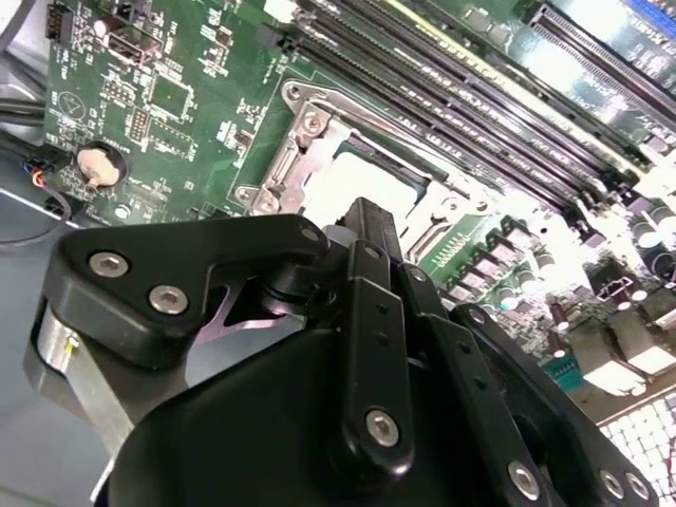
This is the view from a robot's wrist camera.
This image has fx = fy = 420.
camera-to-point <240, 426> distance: 63 millimetres
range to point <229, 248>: 95 millimetres
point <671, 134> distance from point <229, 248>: 165 millimetres
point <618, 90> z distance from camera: 143 millimetres
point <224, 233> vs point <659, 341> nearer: point <224, 233>
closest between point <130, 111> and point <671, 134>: point <671, 134>
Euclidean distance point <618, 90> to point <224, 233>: 141 millimetres
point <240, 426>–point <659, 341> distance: 204 millimetres
